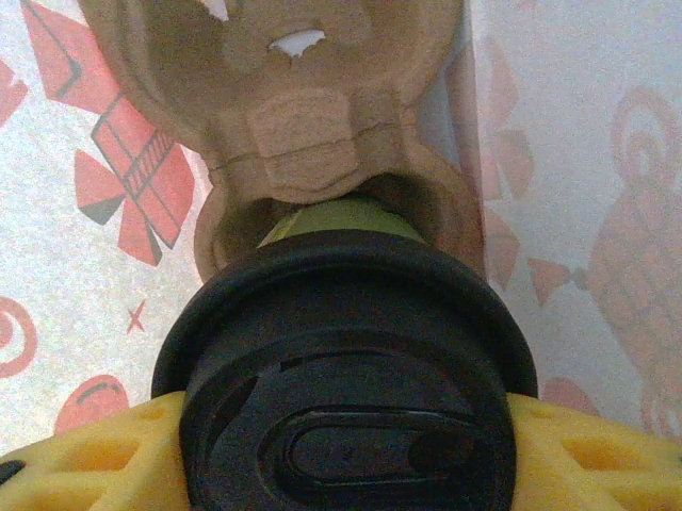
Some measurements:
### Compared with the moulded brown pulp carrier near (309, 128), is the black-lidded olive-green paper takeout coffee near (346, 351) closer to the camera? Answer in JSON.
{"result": true}

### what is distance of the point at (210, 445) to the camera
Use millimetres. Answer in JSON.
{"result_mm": 75}

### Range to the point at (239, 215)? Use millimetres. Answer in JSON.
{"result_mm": 158}

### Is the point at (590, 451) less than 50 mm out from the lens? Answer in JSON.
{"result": false}

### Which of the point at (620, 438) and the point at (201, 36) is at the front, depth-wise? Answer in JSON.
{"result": "point at (620, 438)"}

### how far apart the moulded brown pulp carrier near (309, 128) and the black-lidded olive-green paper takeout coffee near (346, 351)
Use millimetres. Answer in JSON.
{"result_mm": 94}

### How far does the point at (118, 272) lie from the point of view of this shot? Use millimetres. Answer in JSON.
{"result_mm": 202}

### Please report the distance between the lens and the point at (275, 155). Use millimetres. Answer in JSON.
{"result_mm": 143}

